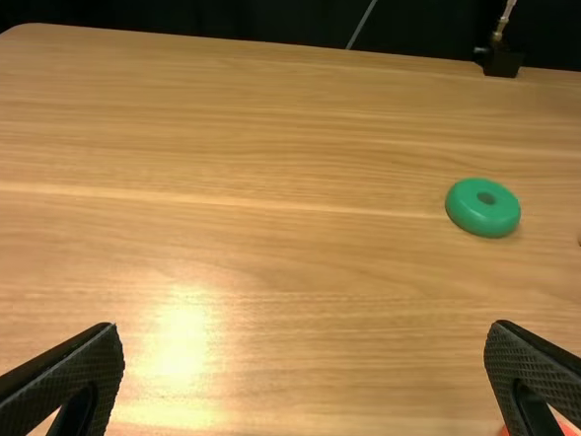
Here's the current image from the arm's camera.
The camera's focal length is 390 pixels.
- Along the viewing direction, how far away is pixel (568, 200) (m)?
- Maybe 0.340 m.
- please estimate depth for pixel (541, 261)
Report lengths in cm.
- It's about 28.5 cm away.
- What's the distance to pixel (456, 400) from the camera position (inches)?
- The depth is 8.1 in.
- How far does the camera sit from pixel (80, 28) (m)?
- Roughly 0.557 m from the viewpoint.
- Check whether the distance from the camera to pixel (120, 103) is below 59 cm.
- yes
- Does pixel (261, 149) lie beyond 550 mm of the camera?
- no
